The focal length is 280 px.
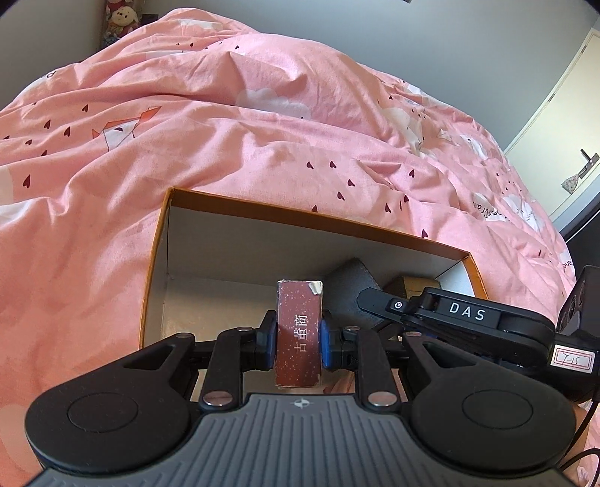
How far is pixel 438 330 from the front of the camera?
0.159 m

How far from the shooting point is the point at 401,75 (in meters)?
1.588

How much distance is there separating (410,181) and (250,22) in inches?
65.63

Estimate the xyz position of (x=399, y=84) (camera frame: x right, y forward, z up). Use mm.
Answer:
(383, 907, 648)

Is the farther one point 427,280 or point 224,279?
point 427,280

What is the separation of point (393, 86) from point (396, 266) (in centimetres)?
89.5

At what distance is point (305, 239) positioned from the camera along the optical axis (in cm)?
21.8

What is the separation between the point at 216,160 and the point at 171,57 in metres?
0.286

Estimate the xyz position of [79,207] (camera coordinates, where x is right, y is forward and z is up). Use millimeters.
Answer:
(-221, 212, 42)

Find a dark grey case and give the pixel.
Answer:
[353,285]

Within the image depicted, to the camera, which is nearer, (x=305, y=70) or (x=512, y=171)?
(x=305, y=70)

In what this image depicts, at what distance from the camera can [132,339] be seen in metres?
0.192

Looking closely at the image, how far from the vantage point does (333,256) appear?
0.242 meters

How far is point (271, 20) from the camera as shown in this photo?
1.306m

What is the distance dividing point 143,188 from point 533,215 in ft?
3.513

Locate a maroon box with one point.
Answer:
(299, 333)

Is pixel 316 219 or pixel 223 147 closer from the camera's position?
pixel 316 219

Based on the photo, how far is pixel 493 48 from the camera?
1.246 m

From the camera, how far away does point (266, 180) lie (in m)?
0.305

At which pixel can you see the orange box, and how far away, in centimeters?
(158, 244), 14.0 centimeters
